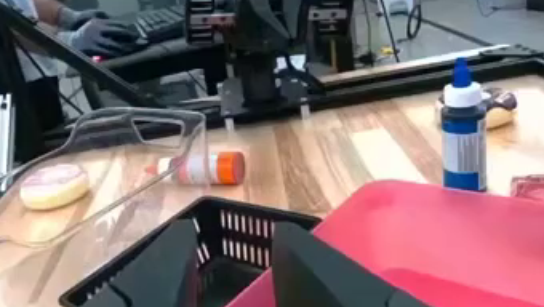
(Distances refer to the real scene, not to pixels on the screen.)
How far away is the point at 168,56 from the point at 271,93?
429 millimetres

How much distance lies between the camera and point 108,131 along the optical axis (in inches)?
30.32

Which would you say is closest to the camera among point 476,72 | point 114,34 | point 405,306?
point 405,306

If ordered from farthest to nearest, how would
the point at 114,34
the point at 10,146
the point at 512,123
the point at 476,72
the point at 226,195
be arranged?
the point at 114,34, the point at 476,72, the point at 10,146, the point at 512,123, the point at 226,195

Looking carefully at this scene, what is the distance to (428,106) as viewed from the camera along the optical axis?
0.71 metres

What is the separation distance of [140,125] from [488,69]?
0.50 metres

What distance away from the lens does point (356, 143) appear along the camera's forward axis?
0.63 metres

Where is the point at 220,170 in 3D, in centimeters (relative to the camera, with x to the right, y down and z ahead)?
(-5.9, 1.9, 57.8)

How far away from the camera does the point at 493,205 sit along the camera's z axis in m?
0.35

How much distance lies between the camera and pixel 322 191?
20.85 inches

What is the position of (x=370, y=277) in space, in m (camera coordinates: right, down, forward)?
(0.015, 0.019, 0.082)

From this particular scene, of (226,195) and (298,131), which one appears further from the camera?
(298,131)

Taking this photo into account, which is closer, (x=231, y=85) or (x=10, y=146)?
(x=10, y=146)

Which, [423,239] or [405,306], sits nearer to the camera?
[405,306]

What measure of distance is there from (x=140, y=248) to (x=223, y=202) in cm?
7.9

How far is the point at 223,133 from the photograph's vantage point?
736 millimetres

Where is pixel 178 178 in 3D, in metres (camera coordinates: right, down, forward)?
(-0.112, 0.029, 0.609)

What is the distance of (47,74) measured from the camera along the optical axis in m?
0.80

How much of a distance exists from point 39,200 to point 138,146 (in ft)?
0.61

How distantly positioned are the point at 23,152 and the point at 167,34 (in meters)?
0.54

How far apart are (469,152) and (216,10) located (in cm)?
30.3

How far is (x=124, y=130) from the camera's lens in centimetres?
76.4

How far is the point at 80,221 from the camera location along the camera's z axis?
53.6 cm
